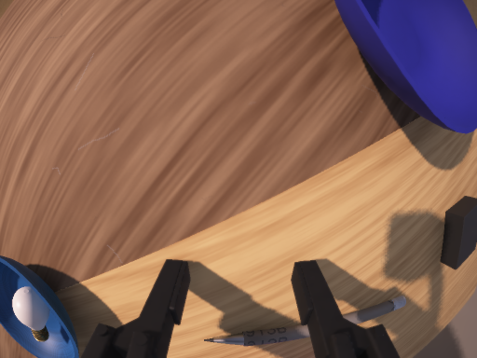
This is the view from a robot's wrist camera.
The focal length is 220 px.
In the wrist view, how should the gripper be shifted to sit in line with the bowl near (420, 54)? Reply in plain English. Move the gripper 12.1 cm right and 11.9 cm up.
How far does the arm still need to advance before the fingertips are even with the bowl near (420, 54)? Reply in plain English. Around 4.4 cm to go.
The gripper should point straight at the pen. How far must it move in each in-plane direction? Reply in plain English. Adjust 3.7 cm right and 4.6 cm down.
